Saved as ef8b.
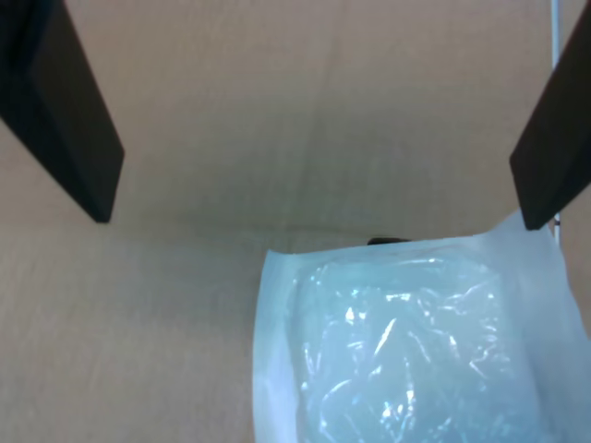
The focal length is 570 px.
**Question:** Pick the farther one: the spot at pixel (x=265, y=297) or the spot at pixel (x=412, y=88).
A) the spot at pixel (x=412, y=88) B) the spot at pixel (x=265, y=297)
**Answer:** A) the spot at pixel (x=412, y=88)

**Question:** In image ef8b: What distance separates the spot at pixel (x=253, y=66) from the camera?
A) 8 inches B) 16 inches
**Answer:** A) 8 inches

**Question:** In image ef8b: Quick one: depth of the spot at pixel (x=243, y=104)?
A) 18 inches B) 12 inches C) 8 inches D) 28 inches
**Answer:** C) 8 inches

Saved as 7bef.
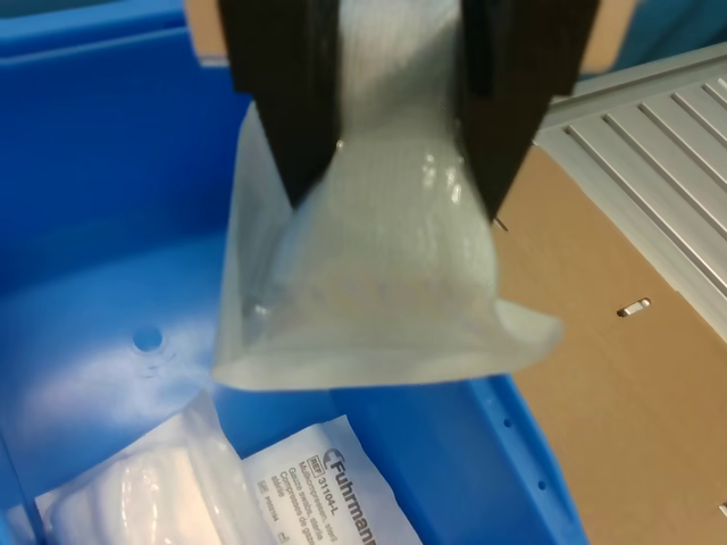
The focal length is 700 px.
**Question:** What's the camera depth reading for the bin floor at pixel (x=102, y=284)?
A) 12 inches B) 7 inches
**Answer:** A) 12 inches

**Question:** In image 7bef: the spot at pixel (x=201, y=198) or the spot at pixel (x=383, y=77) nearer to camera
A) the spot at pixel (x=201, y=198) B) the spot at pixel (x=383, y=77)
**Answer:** B) the spot at pixel (x=383, y=77)

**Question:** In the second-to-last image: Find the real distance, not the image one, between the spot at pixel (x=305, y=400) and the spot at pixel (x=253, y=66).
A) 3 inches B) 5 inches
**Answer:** B) 5 inches

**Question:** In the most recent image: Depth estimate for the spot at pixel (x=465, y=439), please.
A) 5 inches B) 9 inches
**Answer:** B) 9 inches

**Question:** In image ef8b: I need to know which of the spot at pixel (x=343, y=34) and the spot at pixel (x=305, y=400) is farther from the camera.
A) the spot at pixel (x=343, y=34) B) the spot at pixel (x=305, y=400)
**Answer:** A) the spot at pixel (x=343, y=34)

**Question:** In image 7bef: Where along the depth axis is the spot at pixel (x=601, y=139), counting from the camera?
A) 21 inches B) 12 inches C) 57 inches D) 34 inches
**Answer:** A) 21 inches

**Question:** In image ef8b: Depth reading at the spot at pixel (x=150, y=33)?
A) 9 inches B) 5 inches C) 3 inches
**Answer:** A) 9 inches

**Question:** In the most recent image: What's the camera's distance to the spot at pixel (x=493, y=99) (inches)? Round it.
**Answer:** 4 inches

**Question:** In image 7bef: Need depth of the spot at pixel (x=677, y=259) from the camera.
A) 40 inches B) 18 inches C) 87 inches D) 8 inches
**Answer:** B) 18 inches

